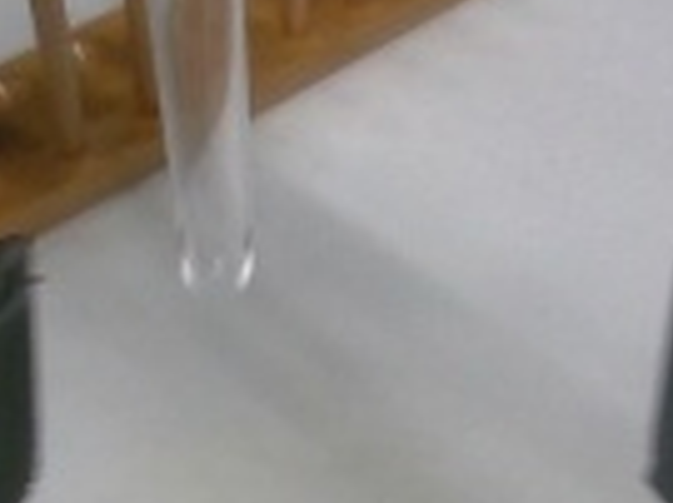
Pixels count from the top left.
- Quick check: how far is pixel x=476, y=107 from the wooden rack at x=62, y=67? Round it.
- 14 cm
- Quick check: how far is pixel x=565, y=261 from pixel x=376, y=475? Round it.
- 9 cm
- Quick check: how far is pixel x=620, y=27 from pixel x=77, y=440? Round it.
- 25 cm
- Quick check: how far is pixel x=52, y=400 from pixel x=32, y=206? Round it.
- 6 cm
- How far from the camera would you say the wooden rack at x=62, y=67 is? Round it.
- 31 cm
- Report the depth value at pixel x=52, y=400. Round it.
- 28 cm
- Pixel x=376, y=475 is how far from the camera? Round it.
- 27 cm
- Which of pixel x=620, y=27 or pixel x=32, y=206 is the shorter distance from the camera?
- pixel x=32, y=206
